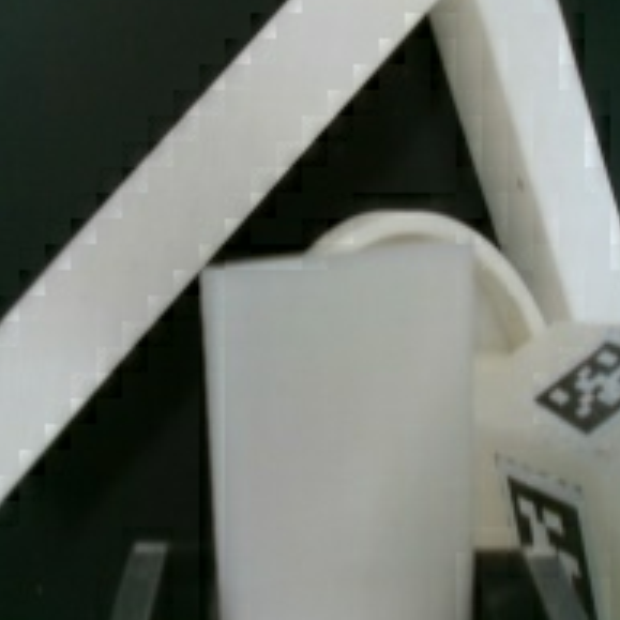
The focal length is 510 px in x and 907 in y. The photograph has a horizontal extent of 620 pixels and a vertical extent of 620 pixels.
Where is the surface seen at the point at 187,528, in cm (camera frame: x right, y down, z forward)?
(-3.9, 4.0, 16.3)

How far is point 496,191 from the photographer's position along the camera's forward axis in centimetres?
16.1

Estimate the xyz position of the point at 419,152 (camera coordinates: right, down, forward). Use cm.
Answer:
(3.6, -2.9, 16.8)

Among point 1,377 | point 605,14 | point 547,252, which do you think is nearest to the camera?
point 1,377

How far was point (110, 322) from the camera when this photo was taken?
128mm

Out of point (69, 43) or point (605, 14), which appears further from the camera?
point (605, 14)

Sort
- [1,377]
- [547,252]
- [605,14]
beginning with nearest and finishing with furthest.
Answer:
[1,377] < [547,252] < [605,14]

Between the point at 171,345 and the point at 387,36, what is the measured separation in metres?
0.083

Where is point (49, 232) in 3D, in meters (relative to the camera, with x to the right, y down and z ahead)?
(-0.078, -0.013, 0.153)

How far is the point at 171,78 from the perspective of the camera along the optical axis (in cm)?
15.5

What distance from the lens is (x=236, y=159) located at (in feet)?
0.426

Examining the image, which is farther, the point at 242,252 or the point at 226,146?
the point at 242,252

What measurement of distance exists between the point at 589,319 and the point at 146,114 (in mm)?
136

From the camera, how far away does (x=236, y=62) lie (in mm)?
128

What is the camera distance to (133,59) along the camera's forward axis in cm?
15.3

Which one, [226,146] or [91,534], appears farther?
[91,534]

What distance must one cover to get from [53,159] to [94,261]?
0.039 meters

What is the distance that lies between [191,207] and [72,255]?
29 mm

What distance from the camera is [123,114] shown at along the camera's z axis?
154 mm

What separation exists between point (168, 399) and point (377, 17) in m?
0.090

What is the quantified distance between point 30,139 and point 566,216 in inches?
6.15

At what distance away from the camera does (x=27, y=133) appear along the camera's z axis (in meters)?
0.150

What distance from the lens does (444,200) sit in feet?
0.556
